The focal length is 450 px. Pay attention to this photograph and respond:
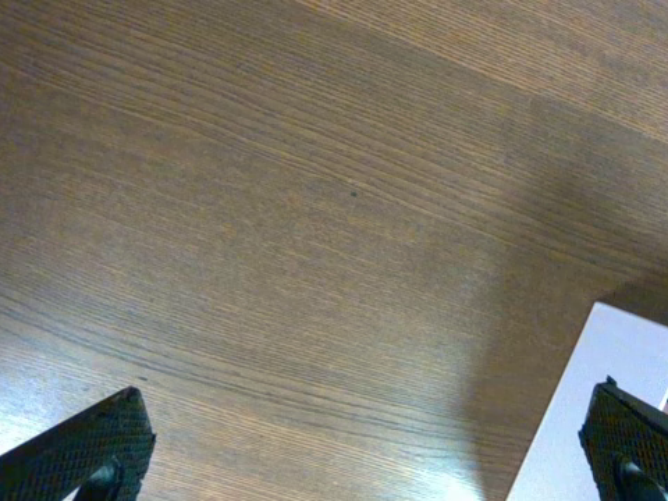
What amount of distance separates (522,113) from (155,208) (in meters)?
0.262

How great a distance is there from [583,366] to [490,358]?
0.209 feet

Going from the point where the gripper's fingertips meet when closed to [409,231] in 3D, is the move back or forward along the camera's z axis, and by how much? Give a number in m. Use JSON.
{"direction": "forward", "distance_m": 0.220}

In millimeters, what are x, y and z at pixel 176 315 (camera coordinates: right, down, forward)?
(-109, 45, 323)

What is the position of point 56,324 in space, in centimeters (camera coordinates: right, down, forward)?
(-19.0, 5.1, 32.6)

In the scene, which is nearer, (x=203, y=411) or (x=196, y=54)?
(x=196, y=54)

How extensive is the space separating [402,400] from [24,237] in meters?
0.284

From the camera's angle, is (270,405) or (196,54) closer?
(196,54)

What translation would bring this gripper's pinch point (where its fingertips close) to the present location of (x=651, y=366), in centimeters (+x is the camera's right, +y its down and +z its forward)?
(17.5, 3.3, 14.7)

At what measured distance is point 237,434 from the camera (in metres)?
0.331

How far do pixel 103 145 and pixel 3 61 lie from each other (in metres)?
0.081

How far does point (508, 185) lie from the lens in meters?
0.311

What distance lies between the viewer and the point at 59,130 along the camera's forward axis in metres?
0.314

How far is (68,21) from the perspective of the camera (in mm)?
307

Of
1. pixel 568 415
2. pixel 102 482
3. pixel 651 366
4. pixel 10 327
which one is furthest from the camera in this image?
pixel 10 327

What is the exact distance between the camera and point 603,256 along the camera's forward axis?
1.030ft

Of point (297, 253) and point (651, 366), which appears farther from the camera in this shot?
point (297, 253)

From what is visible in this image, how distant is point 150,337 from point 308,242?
0.128m

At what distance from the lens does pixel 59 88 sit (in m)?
0.311

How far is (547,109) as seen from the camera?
30.6 centimetres

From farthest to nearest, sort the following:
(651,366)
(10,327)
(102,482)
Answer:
(10,327) → (651,366) → (102,482)

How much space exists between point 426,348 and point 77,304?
0.245 metres

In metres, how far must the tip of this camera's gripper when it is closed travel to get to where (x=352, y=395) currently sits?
0.243

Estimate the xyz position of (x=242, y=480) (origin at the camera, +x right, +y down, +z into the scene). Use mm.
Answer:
(-66, 168, 334)

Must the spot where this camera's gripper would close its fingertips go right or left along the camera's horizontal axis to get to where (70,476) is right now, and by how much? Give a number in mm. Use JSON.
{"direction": "left", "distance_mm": 49}

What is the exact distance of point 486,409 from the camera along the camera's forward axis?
32.6 cm

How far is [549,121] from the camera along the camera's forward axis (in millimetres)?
306
